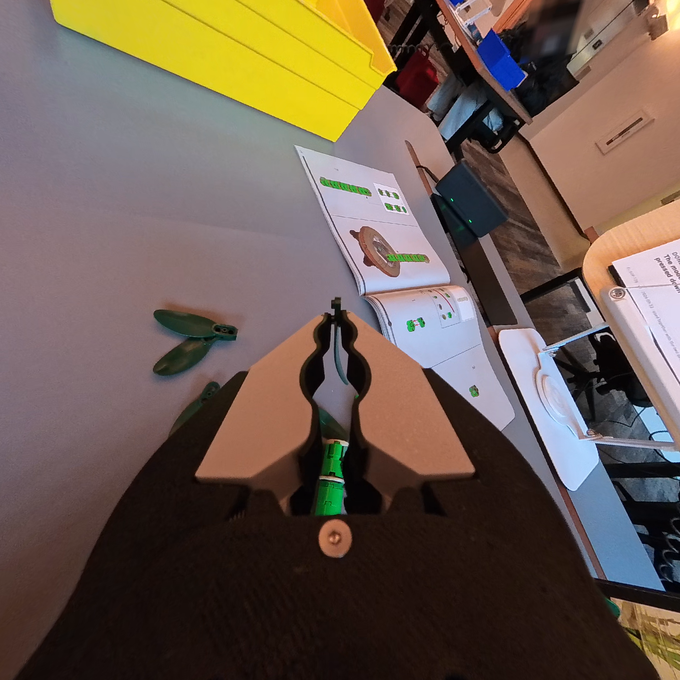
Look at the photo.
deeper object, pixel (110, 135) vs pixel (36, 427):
pixel (110, 135)
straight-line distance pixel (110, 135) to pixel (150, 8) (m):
0.107
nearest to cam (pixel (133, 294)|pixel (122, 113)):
pixel (133, 294)
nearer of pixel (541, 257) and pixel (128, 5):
pixel (128, 5)
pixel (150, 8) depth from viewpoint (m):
0.217
